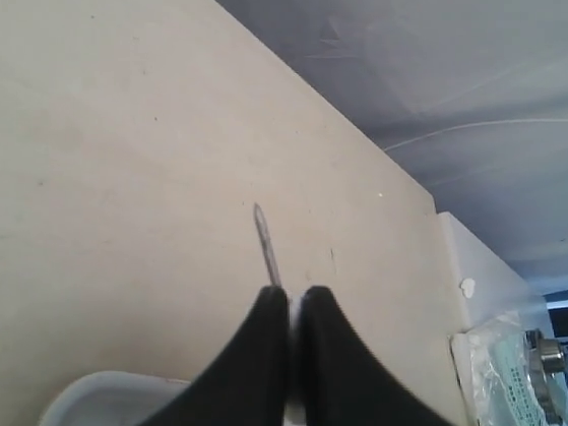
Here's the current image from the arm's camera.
Estimate the distance between the camera and point (152,139). In mm, please. No need to be exact. Approximately 302 mm.
Give me the depth of point (77,75). In mm, please. No need to be exact. Approximately 263 mm.
what is distance of point (128,345) to the camera
In mm, please. No need to be exact. Approximately 248 mm.
checking depth order, point (186,127) or point (415,278) nearer the camera? Point (186,127).
Need depth of point (122,338) from the camera. In mm, please. No need to be exact. Approximately 246 mm.
